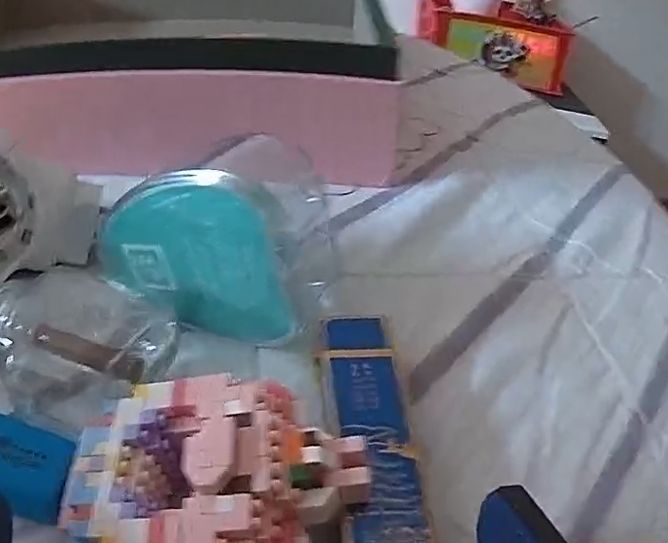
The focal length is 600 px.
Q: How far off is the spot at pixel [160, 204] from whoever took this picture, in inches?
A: Its depth is about 6.2 inches.
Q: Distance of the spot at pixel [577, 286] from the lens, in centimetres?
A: The depth is 20.4 centimetres.
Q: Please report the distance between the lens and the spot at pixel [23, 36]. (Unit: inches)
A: It's roughly 15.2 inches from the lens.
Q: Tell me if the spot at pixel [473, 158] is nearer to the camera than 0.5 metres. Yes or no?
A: Yes
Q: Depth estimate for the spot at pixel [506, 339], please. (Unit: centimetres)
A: Estimated at 17.8 centimetres.
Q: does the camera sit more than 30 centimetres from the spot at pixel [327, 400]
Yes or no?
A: No
